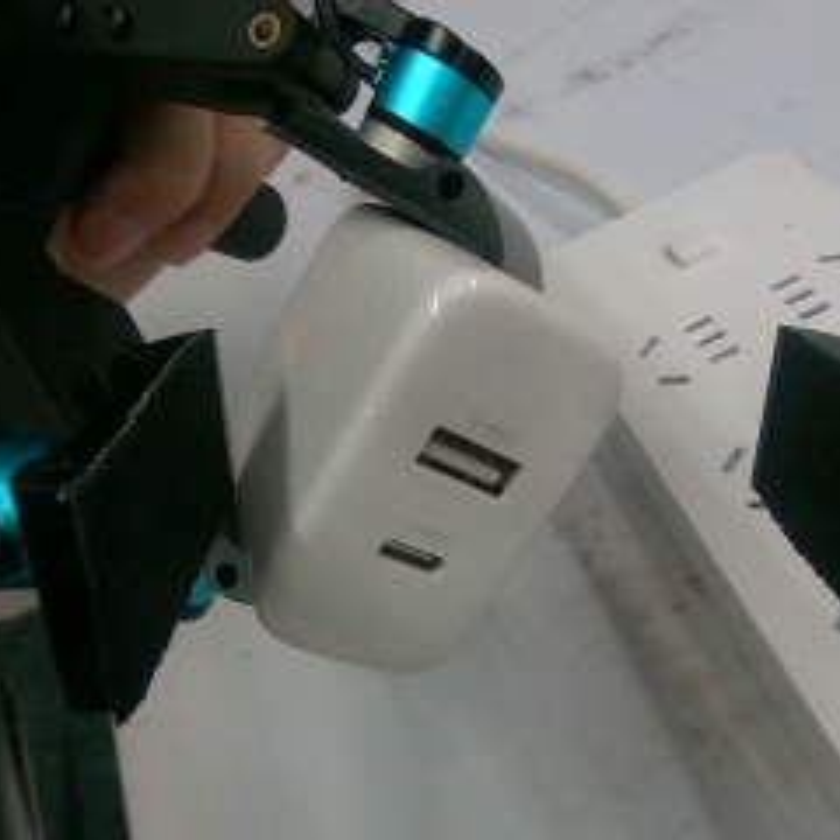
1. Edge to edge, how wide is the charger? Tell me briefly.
Around 4.7 centimetres, I'd say.
